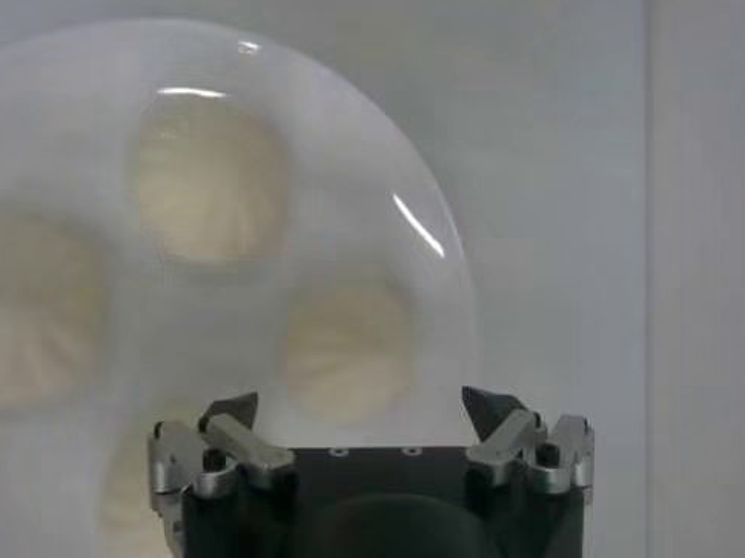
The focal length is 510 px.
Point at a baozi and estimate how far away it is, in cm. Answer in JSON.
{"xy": [352, 349], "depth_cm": 29.6}
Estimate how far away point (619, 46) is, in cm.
41.8
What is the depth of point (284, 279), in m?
0.28
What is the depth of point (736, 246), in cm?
36.9
